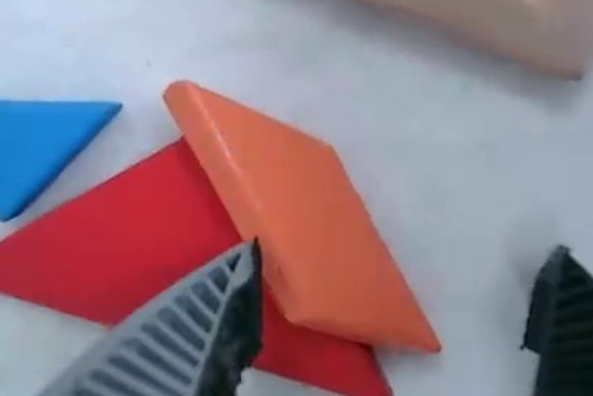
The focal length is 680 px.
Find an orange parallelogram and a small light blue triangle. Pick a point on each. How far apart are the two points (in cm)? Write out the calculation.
Orange parallelogram: pixel (294, 213), depth ≈ 12.8 cm
Small light blue triangle: pixel (8, 146), depth ≈ 14.5 cm
Gap in the image plane ≈ 6.2 cm
Depth gap = 14.5 - 12.8 = 1.7 cm
Distance = sqrt(gap in the image plane^2 + depth gap^2) = sqrt(6.2^2 + 1.7^2) = 6.4 cm
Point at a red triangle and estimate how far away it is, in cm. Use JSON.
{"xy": [105, 242], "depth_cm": 14.5}
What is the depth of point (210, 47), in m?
0.143
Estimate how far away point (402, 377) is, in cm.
14.9
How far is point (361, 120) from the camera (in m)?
0.142
